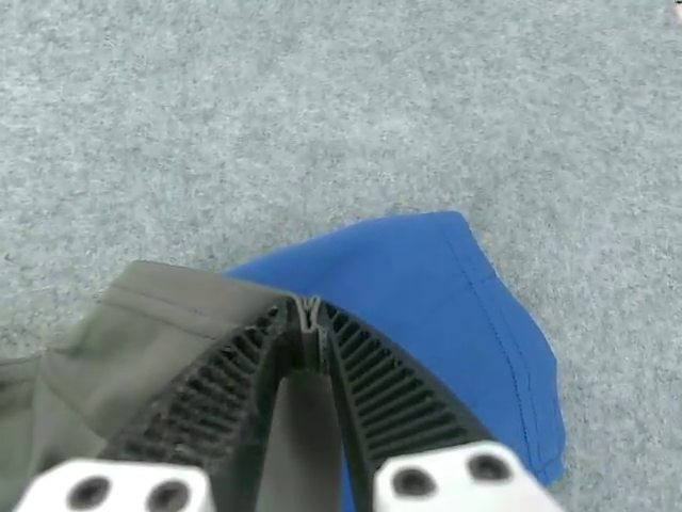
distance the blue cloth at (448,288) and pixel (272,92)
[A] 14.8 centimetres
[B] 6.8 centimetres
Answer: [A] 14.8 centimetres
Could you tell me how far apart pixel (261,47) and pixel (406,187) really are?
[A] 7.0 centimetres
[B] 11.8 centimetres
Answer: [B] 11.8 centimetres
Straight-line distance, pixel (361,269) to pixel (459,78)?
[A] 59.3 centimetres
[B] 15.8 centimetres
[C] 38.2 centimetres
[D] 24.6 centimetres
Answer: [B] 15.8 centimetres
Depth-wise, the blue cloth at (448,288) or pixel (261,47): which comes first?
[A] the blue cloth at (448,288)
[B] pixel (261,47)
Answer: [A] the blue cloth at (448,288)
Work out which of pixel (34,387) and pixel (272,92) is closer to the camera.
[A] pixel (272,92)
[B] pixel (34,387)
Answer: [B] pixel (34,387)
